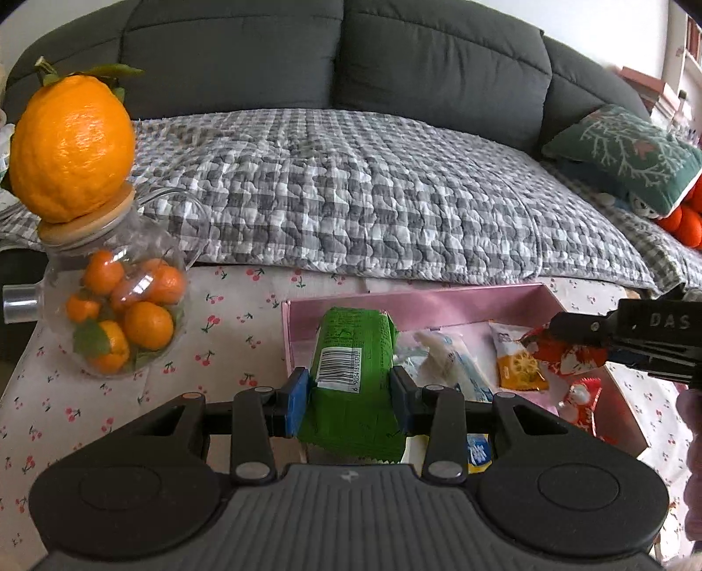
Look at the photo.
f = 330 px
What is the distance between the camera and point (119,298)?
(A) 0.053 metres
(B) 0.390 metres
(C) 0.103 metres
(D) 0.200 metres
(D)
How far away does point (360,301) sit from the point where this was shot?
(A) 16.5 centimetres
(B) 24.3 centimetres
(B)
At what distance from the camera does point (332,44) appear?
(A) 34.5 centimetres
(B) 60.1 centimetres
(B)
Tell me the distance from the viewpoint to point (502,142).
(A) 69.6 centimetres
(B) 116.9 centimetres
(A)
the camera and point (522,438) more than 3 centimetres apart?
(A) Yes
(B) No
(A)
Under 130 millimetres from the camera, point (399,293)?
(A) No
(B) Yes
(A)
